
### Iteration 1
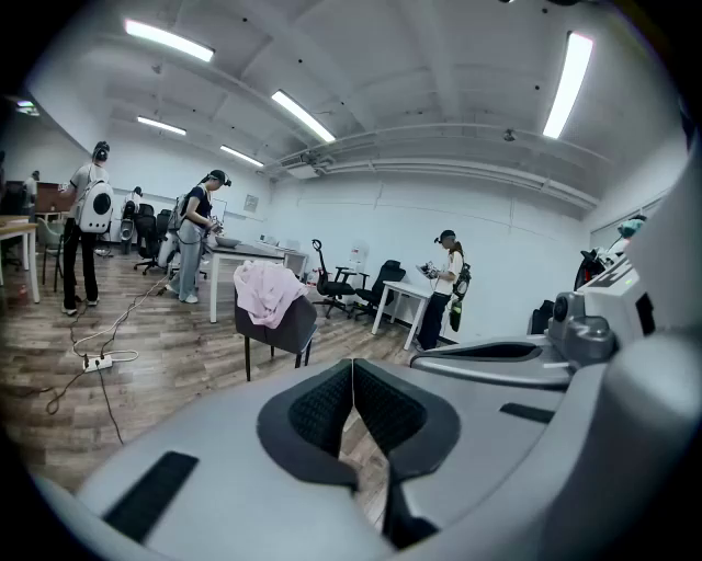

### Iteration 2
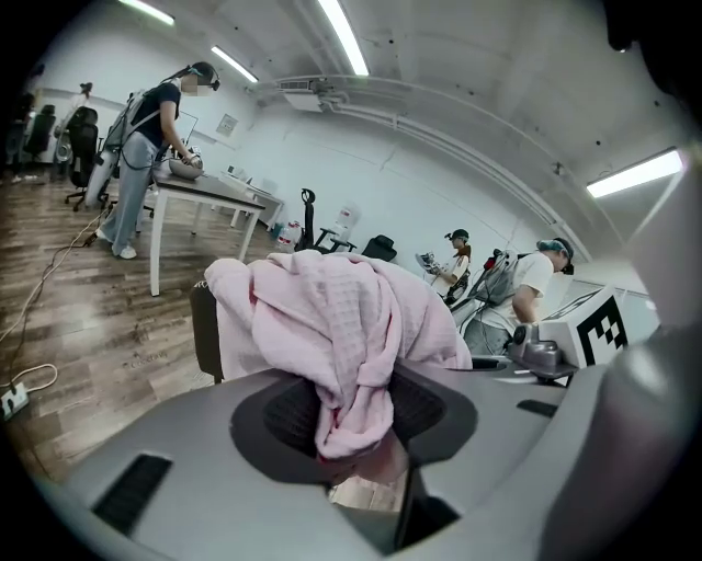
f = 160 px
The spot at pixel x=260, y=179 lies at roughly 8.1 ft from the camera.
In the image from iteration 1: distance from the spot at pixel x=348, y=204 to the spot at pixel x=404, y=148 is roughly 5.3 ft
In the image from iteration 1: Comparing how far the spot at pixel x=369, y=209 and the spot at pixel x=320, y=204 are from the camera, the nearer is the spot at pixel x=369, y=209.
